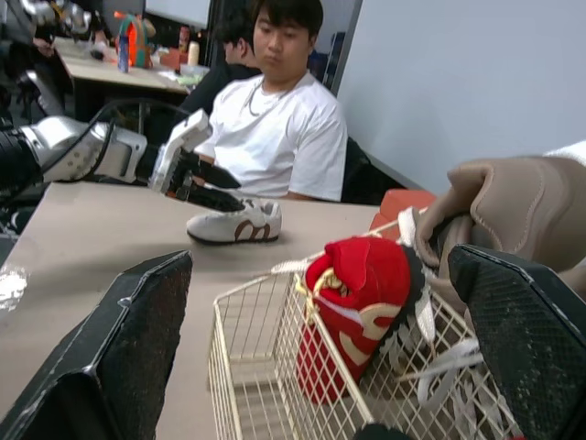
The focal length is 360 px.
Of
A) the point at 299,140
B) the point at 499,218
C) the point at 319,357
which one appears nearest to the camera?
the point at 499,218

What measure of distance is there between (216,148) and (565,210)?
96.7 centimetres

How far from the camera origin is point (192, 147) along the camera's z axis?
1.442 ft

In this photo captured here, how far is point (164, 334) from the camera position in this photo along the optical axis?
0.266ft

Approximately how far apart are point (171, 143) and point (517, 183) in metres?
0.367

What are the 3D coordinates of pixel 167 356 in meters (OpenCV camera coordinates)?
(-0.029, 0.031, 0.083)

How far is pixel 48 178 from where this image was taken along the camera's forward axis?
38.3 centimetres

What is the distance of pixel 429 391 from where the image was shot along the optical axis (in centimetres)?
22.9

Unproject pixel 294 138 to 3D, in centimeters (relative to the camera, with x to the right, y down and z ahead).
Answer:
(1.0, -22.7, 95.6)

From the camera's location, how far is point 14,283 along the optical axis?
1.319ft

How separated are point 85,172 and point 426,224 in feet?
1.218

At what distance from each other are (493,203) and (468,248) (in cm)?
11.8

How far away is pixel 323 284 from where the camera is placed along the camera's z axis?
0.873ft

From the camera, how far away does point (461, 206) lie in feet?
0.805

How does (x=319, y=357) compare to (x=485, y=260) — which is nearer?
(x=485, y=260)

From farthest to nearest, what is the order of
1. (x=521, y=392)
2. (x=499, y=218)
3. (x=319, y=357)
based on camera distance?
(x=319, y=357), (x=499, y=218), (x=521, y=392)

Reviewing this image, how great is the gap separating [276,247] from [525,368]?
524 mm

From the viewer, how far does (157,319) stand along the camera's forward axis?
0.077m

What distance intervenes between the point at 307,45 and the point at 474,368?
93.3cm

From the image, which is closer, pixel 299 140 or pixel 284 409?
pixel 284 409

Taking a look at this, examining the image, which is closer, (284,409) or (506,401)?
(506,401)

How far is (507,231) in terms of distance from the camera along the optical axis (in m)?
0.192

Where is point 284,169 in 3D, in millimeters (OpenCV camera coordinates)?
(-17, -151, 984)
